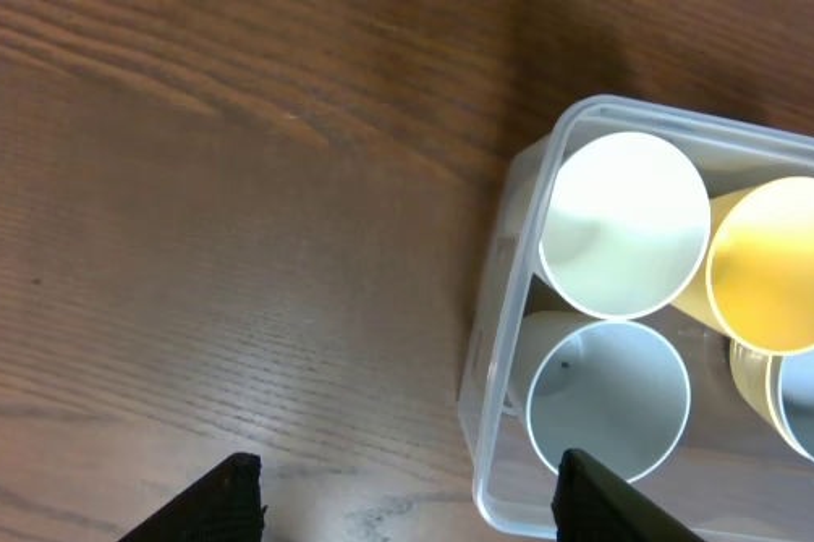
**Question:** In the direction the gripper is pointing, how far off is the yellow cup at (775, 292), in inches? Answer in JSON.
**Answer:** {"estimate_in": 6.2}

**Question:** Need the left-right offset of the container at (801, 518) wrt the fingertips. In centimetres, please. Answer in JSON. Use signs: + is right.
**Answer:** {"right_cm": 27.6}

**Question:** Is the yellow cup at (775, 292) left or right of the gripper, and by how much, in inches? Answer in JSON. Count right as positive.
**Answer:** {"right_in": 7.3}

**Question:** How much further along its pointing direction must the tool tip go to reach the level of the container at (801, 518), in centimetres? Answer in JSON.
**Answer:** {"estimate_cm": 18.0}

